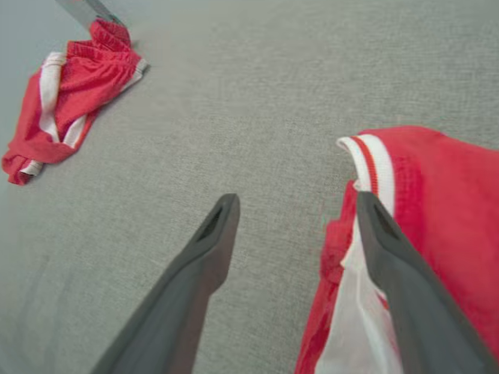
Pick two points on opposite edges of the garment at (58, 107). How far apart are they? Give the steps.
True size: about 25.4 cm
Endpoints: (3, 170), (126, 30)
Apparent size = sqrt((126 - 3)^2 + (170 - 30)^2) = 186 px
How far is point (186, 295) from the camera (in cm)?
7.1
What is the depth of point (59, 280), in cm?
26.1
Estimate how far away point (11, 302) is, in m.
0.29
